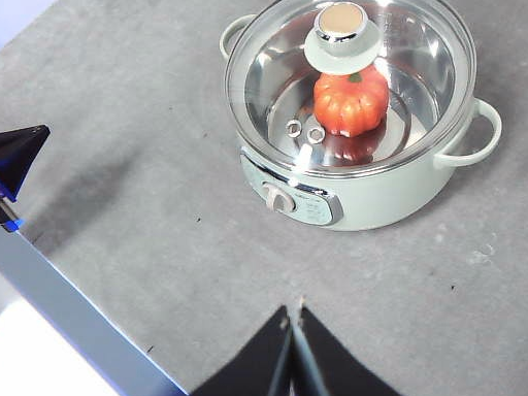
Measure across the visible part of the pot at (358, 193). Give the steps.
Real size ≈ 23.2 cm
Edge pixels: (239, 143), (475, 59)
Size in the image = √((475 - 239)² + (143 - 59)²) = 251 px
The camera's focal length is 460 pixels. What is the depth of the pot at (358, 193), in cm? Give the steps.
Depth = focal length × real size / size in the image = 460 × 23.2 / 251 = 42.5 cm
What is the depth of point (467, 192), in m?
0.525
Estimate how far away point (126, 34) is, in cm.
71.5
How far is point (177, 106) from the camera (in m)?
0.642
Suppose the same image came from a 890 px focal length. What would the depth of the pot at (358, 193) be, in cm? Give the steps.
Depth = focal length × real size / size in the image = 890 × 23.2 / 251 = 82.3 cm
